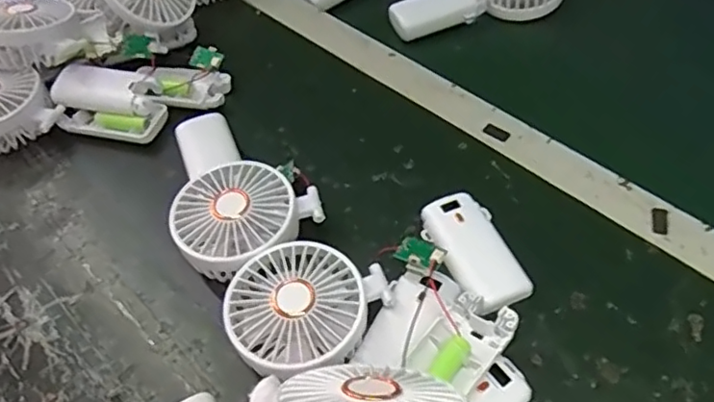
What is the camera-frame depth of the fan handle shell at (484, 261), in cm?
41.6
